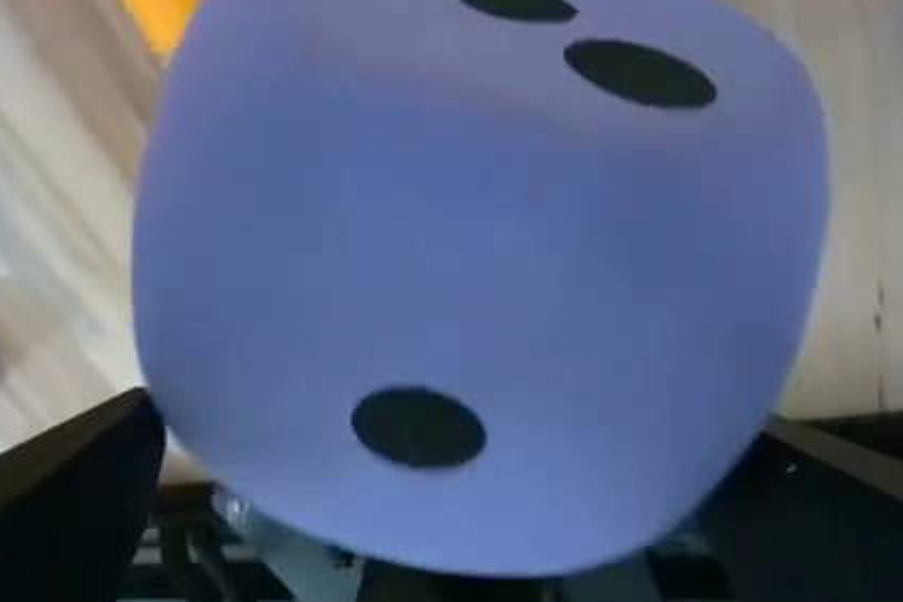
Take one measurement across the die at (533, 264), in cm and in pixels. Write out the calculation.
True span: about 7.8 cm
Edge pixels: (146, 162), (800, 335)
Span in pixels = sqrt((800 - 146)^2 + (335 - 162)^2) = 676 px
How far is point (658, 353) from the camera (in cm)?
7.2
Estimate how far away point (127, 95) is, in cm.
16.0
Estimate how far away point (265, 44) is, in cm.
7.3
